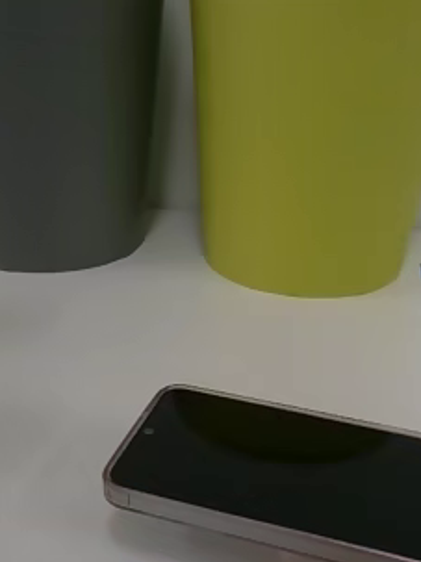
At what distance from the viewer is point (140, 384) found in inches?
16.27

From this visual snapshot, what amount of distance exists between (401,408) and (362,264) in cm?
15.3

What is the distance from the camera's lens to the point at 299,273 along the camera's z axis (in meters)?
0.525

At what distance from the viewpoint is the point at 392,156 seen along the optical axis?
496mm

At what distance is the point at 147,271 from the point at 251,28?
192 mm

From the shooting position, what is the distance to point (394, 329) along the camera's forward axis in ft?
1.616

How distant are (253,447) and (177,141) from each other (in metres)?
0.433

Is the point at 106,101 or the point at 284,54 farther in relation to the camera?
the point at 106,101

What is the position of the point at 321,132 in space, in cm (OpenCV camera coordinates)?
(7.0, -9.2, 47.8)

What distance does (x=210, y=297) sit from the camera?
1.725ft

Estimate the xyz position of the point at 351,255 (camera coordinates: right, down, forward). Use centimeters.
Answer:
(9.9, -1.7, 52.1)

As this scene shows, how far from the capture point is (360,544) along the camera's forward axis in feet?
0.813

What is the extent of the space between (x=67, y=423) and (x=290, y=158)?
23.0 centimetres

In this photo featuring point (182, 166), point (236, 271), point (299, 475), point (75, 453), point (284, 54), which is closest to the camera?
point (299, 475)

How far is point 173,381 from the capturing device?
0.417 meters

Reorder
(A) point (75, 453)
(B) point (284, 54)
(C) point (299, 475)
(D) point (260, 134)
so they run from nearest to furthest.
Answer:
(C) point (299, 475) < (A) point (75, 453) < (B) point (284, 54) < (D) point (260, 134)

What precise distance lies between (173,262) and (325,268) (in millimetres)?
128

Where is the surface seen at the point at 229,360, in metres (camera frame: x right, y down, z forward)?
(0.011, 0.049, 0.443)

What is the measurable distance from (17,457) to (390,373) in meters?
0.224

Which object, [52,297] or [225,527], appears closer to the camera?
[225,527]

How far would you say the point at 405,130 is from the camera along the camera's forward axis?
1.606 feet

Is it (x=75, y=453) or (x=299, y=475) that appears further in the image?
(x=75, y=453)

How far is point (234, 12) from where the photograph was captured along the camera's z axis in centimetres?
46.4
